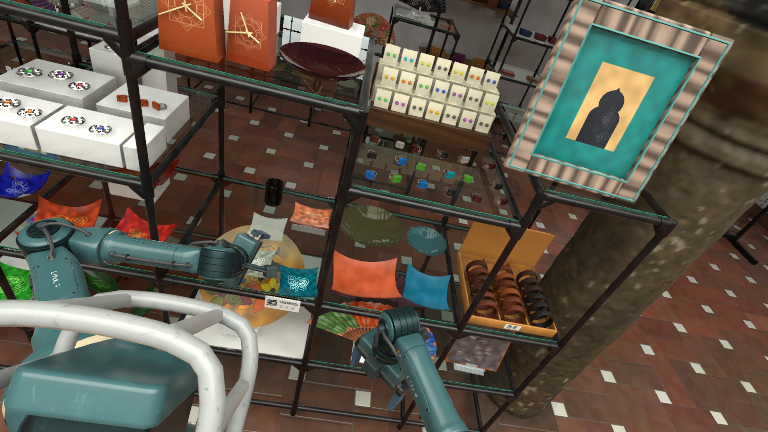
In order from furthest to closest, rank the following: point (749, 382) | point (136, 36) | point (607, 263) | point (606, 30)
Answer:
1. point (749, 382)
2. point (607, 263)
3. point (606, 30)
4. point (136, 36)

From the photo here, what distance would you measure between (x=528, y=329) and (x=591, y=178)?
48.1 cm

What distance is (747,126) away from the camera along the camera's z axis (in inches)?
33.20

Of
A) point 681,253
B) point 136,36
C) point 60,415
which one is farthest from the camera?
point 681,253

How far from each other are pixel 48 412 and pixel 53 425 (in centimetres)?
2.9

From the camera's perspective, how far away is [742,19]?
30.39 inches

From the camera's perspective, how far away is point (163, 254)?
740mm

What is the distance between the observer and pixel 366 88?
0.77 m

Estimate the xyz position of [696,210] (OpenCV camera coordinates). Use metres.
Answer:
(0.739, -0.013, 0.951)

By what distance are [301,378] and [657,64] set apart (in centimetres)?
117.8

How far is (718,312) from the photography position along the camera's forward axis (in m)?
2.43

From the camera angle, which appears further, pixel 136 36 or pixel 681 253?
pixel 681 253

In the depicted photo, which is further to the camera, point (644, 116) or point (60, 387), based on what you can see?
point (644, 116)

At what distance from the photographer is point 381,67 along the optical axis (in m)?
1.00

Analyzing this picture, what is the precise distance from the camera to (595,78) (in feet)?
2.41

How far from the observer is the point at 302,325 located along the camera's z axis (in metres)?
1.27

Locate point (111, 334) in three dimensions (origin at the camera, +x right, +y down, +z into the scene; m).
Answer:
(-0.180, 0.078, 0.265)

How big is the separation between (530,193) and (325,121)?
163.6 cm

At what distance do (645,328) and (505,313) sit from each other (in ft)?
5.11

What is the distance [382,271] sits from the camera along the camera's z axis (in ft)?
3.74

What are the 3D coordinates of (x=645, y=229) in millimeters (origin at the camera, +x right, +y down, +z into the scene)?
(670, 35, 1030)

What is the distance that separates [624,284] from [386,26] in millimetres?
2157

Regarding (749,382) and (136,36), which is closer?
(136,36)
